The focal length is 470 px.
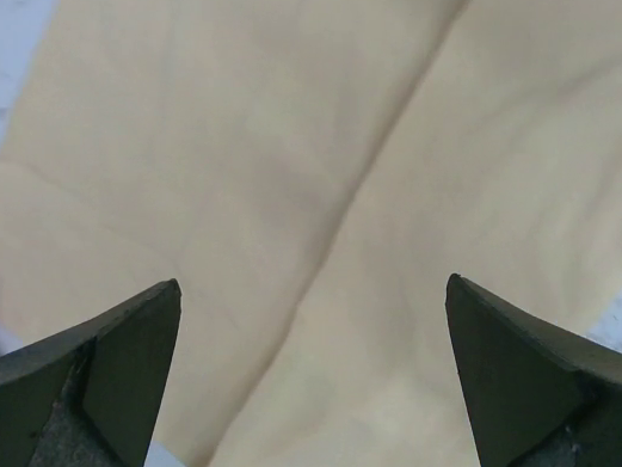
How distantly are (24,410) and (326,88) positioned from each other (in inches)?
8.95

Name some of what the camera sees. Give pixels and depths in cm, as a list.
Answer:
- cream t-shirt [321, 159]: 27.0 cm

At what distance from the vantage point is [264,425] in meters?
0.297

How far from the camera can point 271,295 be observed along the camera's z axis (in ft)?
0.947

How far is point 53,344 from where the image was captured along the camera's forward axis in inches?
3.74

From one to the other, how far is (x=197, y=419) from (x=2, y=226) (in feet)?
0.650

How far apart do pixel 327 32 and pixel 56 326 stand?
27.4 cm

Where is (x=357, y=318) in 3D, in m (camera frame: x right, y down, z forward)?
(0.027, 0.050, 0.274)

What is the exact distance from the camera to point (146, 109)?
11.66 inches

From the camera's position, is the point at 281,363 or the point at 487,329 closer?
the point at 487,329

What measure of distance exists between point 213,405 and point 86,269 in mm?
128

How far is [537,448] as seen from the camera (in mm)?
89

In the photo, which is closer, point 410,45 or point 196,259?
point 410,45

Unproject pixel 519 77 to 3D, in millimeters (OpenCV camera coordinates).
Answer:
(106, -80, 236)

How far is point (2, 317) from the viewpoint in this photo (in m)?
0.349

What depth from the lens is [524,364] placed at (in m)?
0.094

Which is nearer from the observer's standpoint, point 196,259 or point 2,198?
point 196,259

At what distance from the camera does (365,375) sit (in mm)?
277
